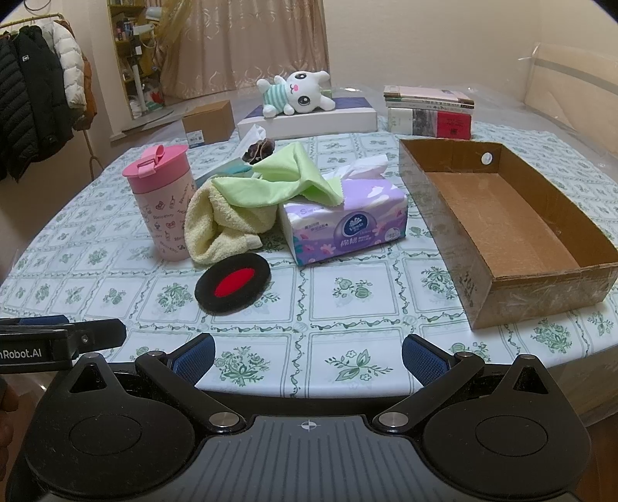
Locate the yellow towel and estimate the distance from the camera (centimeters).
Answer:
(216, 224), 36.2 centimeters

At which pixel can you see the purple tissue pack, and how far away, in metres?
(348, 228), 0.303 metres

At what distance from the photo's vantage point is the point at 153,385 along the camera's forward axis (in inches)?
2.78

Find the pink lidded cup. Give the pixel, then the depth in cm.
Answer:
[162, 201], 31.5 cm

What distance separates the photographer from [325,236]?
301 millimetres

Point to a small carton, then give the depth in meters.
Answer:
(209,122), 0.720 meters

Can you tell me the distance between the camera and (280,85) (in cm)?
63.6

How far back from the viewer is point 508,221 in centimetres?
34.6

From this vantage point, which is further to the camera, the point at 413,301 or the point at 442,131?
the point at 442,131

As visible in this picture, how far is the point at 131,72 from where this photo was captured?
55.64 inches

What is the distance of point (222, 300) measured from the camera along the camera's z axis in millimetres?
289

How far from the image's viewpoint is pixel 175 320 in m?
0.287

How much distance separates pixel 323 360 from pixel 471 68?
1771 millimetres

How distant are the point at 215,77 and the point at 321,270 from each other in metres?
2.347

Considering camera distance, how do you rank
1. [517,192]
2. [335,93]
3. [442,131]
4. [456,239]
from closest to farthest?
[456,239], [517,192], [442,131], [335,93]

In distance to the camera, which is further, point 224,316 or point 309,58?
point 309,58

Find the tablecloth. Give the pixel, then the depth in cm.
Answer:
[348, 305], 27.7 cm

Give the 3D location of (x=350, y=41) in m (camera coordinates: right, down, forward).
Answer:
(0.225, -1.173, 1.151)

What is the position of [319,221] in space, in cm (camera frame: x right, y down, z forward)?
(1.2, -4.6, 28.9)

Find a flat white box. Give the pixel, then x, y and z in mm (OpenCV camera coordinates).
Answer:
(309, 120), at (5, -367, 658)

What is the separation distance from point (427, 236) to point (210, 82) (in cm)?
237.0

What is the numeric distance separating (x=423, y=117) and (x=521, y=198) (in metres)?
0.360

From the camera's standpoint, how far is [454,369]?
0.077 m
